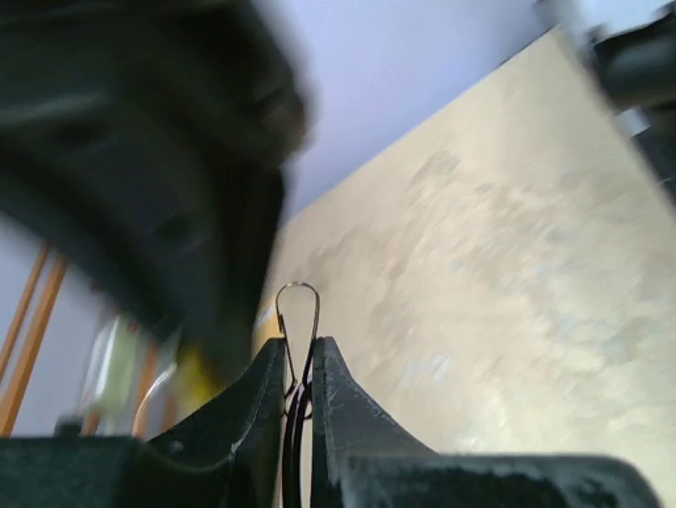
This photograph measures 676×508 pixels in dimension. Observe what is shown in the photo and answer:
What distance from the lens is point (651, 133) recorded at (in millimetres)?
452

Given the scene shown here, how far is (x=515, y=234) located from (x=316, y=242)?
0.319 m

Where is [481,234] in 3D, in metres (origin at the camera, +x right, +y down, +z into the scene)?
(0.155, -0.021, 0.556)

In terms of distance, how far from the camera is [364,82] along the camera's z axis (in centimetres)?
71.0

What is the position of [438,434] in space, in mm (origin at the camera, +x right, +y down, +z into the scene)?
(95, 172, 484)

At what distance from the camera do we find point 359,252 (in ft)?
2.247

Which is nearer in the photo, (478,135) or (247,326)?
(247,326)

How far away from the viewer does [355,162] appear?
820mm

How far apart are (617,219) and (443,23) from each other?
343 mm

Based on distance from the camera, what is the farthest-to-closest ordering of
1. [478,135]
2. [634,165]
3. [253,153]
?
[478,135]
[634,165]
[253,153]

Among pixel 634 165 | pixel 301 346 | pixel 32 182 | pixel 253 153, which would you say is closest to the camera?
pixel 32 182

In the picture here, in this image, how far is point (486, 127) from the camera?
62.2 cm

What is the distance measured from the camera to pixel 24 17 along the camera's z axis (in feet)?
0.221

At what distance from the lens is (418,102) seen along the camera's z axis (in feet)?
2.421

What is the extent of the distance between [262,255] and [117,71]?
0.094 m

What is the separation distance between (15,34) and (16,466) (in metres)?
0.060

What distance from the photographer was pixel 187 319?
12.5 centimetres

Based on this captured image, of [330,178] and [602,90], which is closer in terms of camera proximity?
[602,90]

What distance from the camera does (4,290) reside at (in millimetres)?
722

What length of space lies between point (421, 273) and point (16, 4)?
544 millimetres

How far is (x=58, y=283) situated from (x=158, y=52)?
575 millimetres

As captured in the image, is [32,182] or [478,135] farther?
[478,135]

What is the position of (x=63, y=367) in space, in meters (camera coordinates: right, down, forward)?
(-0.396, 0.164, 0.727)
